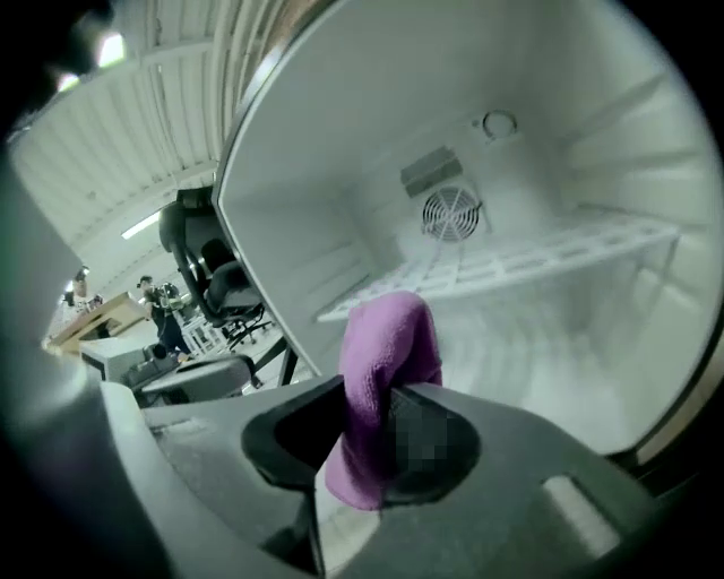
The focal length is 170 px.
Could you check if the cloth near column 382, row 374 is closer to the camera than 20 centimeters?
Yep

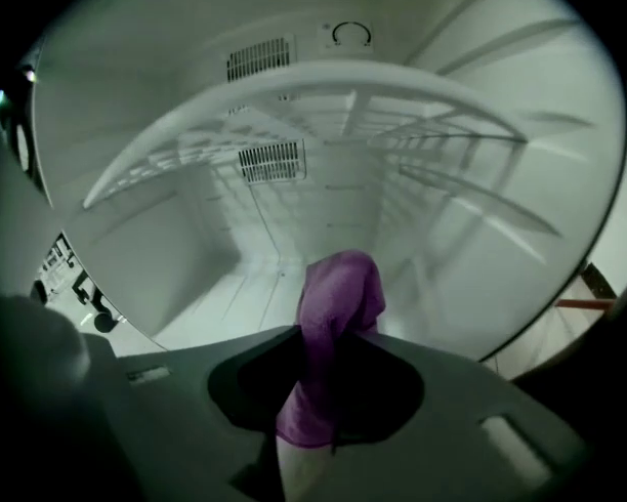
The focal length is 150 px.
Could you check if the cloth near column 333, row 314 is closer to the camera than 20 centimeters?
Yep

